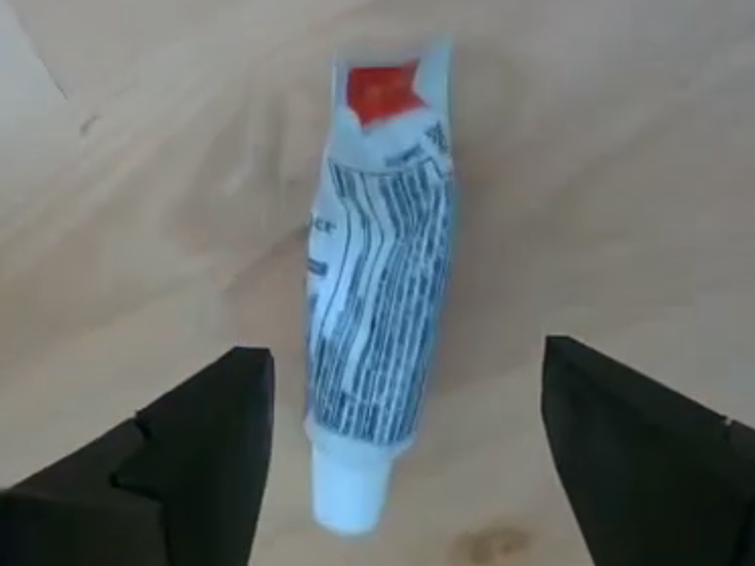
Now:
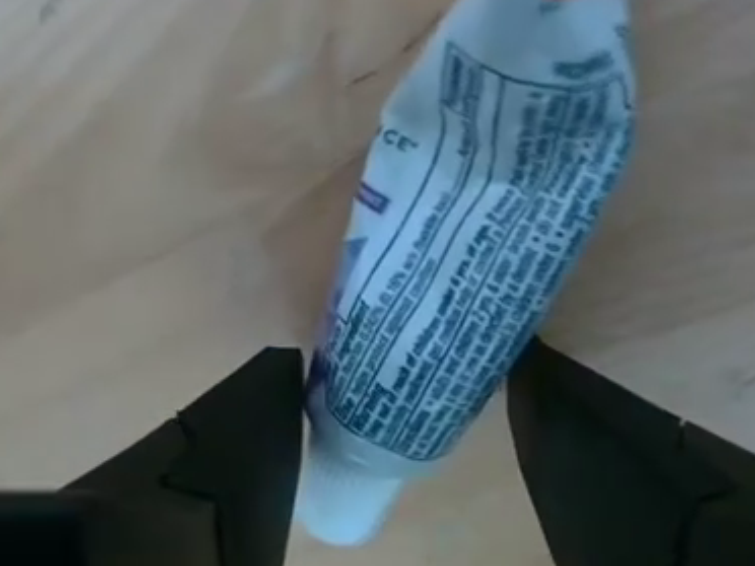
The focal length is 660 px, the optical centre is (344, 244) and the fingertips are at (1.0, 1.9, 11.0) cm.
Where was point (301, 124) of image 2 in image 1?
[251, 211]
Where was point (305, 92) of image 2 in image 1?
[254, 190]
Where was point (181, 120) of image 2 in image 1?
[171, 205]
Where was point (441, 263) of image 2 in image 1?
[365, 298]
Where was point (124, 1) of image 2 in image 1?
[137, 126]
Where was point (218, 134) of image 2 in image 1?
[194, 215]
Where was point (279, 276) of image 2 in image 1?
[237, 316]
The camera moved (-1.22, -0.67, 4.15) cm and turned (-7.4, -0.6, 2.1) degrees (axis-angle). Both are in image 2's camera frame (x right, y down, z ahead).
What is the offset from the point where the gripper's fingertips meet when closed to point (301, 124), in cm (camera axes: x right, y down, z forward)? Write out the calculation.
Same point in image 1: (251, 211)
Lens distortion: small
Without the rotation = (251, 211) rotated by (7.4, 0.6, -2.1) degrees = (254, 128)
Parallax in x = 254 - 301 = -47 px
Pixels from centre = 254 - 344 = -90 px
Depth = (focal length * move right - pixels from centre * move ahead) / parallax = (660 * (-1.22) - (-90) * 4.15) / (-47) = (-805.2 - (-373.5)) / (-47) = -431.7 / (-47) = 9.2 cm
Right of the camera = (x - centre x) * depth / focal length = (301 - 344) * 9.2 / 660 = -0.6 cm
Down from the camera = (y - centre y) * depth / focal length = (124 - 244) * 9.2 / 660 = -1.7 cm
Offset = (right, down, depth) - fingertips = (-0.6, -1.7, 9.2) - (1.0, 1.9, 11.0) = (-1.6, -3.6, -1.8) cm
Would the fingertips close on that exact spot? no
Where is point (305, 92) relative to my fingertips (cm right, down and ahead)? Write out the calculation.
Same point in image 1: (254, 190)
Lens distortion: small
Without the rotation = (254, 190) rotated by (7.4, 0.6, -2.1) degrees = (256, 106)
Parallax in x = 256 - 305 = -49 px
Pixels from centre = 256 - 344 = -88 px
Depth = (focal length * move right - pixels from centre * move ahead) / parallax = (660 * (-1.22) - (-88) * 4.15) / (-49) = (-805.2 - (-365.2)) / (-49) = -440 / (-49) = 9.0 cm
Right of the camera = (x - centre x) * depth / focal length = (305 - 344) * 9.0 / 660 = -0.5 cm
Down from the camera = (y - centre y) * depth / focal length = (92 - 244) * 9.0 / 660 = -2.1 cm
Offset = (right, down, depth) - fingertips = (-0.5, -2.1, 9.0) - (1.0, 1.9, 11.0) = (-1.5, -4.0, -2.0) cm
Would the fingertips close on that exact spot? no
